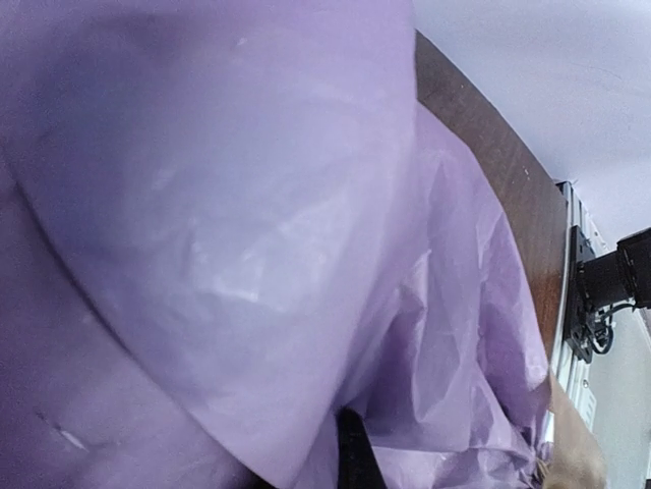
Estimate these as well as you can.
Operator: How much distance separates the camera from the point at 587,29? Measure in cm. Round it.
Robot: 30 centimetres
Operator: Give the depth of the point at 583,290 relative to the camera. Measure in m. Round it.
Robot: 0.34 metres
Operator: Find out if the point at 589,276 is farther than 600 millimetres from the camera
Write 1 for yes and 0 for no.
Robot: 0
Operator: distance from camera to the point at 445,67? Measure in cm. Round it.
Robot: 39 centimetres
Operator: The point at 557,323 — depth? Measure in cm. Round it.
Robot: 31 centimetres
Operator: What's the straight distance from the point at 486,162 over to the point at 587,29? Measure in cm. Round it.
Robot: 27 centimetres
